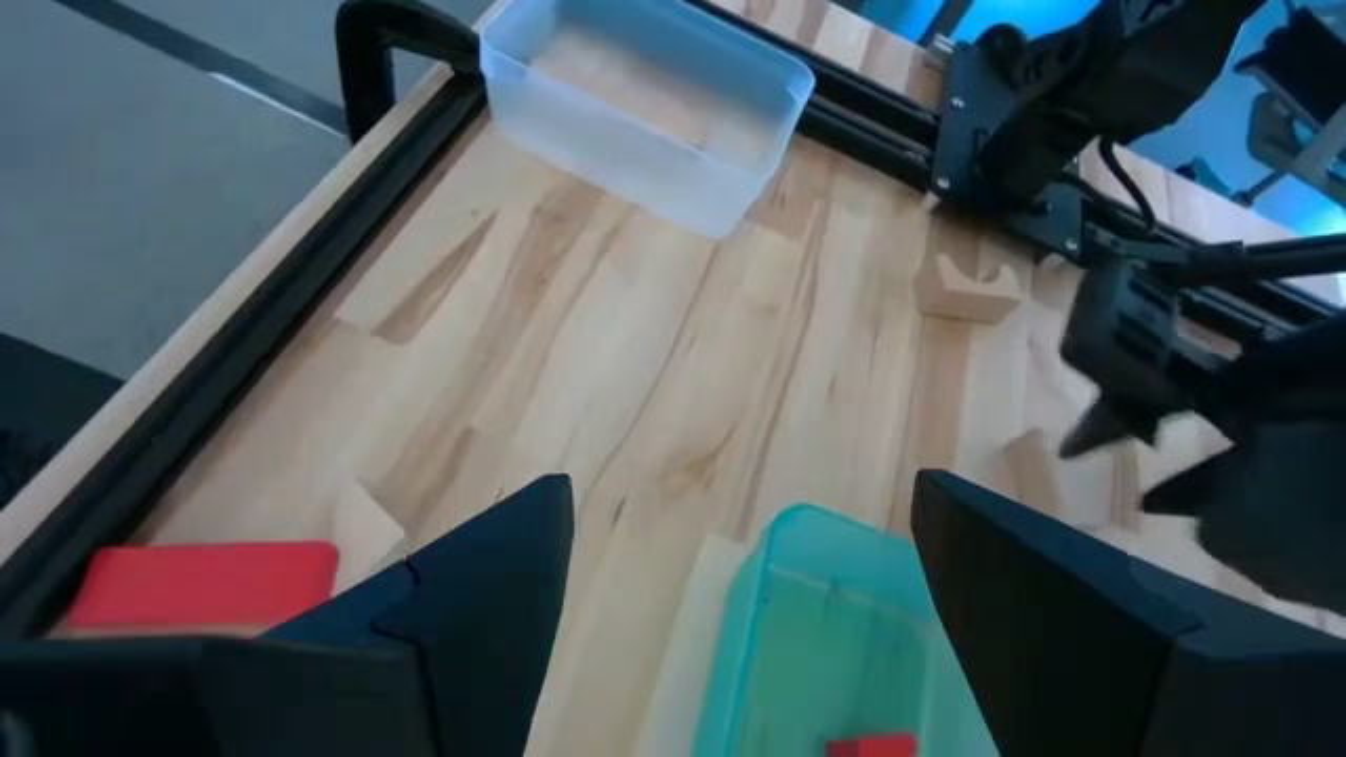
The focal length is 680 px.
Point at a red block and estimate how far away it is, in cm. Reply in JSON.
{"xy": [200, 585], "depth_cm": 25.1}
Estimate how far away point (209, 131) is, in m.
1.376
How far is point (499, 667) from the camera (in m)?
0.075
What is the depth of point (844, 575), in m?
0.341
